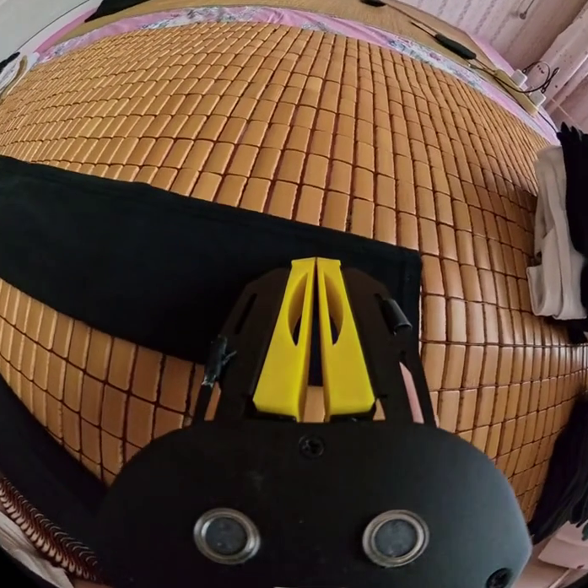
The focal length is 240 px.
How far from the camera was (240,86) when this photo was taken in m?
0.226

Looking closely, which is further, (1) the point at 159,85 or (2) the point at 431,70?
(2) the point at 431,70

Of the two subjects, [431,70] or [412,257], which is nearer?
[412,257]

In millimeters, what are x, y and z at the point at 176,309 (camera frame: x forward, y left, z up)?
(161, 85, -13)

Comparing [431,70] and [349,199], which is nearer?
[349,199]

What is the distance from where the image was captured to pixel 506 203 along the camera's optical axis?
0.736 feet

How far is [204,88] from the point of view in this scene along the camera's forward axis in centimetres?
22.2

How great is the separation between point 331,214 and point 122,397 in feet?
0.753

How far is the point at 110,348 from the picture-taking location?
15.7cm

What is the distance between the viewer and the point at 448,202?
21.3 centimetres

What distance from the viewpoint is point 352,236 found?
7.27 inches

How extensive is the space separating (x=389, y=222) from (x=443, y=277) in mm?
74

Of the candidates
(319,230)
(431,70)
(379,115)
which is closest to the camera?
(319,230)

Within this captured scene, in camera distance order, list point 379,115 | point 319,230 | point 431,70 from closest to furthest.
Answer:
point 319,230 < point 379,115 < point 431,70

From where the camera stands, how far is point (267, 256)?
0.175m

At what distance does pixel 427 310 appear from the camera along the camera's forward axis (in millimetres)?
183

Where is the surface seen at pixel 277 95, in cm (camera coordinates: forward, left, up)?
(22.5, 2.5, 24.0)

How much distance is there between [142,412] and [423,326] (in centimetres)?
23.3

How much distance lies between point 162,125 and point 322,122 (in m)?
0.190

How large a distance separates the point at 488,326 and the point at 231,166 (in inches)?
11.64

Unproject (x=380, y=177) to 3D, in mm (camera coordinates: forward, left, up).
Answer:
(210, -87, 117)

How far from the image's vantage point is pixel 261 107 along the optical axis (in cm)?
21.9

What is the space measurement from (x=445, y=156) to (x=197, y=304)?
326mm
